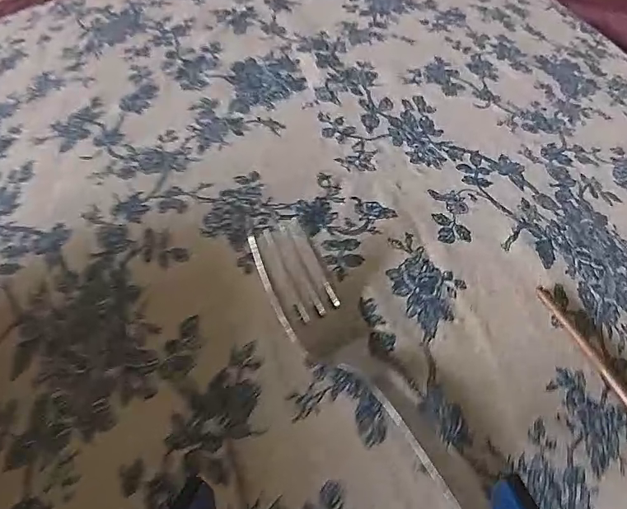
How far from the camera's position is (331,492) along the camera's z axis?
147 millimetres

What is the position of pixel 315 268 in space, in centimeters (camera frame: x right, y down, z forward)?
(0.1, 0.6, 20.6)

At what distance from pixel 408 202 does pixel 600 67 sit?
286 mm

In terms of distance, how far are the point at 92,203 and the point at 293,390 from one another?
0.463ft

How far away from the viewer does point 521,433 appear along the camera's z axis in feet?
0.53

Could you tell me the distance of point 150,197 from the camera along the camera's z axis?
0.772ft

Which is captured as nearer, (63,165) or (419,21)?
(63,165)

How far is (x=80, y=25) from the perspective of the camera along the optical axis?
39.1cm

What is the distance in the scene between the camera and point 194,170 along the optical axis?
0.812 ft

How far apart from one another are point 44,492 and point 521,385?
178mm

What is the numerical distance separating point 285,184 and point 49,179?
0.426 ft

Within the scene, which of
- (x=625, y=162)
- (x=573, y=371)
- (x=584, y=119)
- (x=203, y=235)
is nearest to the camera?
(x=573, y=371)

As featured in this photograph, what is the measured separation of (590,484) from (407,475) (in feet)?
0.23

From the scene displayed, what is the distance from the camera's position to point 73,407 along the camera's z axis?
16.4 centimetres

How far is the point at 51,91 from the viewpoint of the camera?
312 millimetres

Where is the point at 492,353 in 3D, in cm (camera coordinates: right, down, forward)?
(6.8, 3.7, 18.2)

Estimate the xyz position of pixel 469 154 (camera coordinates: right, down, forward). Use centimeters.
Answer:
(8.3, -5.7, 26.4)

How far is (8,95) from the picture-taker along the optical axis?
0.32 m

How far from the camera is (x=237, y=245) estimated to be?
21.4 cm

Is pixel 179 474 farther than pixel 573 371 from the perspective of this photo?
No

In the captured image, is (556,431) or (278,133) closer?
(556,431)

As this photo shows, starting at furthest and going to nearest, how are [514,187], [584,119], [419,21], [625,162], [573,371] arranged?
[419,21] → [584,119] → [625,162] → [514,187] → [573,371]

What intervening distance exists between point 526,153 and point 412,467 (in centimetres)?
19.5
